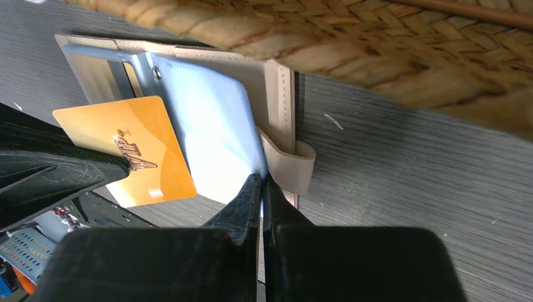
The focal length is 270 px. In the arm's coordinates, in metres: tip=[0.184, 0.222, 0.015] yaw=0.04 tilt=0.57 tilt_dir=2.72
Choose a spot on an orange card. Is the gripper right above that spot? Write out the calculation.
Orange card: at (122, 128)
Spot straight below the gripper: (267, 176)
Offset right in the image: about -0.077 m
Offset up in the image: about 0.023 m
Image right, in the arm's axes = (cos(yaw), sin(yaw)) = (cos(0.04), sin(0.04)) = (0.999, 0.040)
Image up, in the arm's axes = (-sin(yaw), cos(yaw)) = (-0.040, 0.999)
Move = offset right * image right + offset up * image up = -0.077 * (0.999, 0.040) + 0.023 * (-0.040, 0.999) = (-0.078, 0.020) m
New position = tip + move = (0.184, 0.222) + (-0.078, 0.020) = (0.106, 0.242) m
Length of the move = sqrt((-0.078)^2 + 0.020^2) = 0.081 m
Lined up (within 0.02 m)? 0.081 >= 0.02, so no
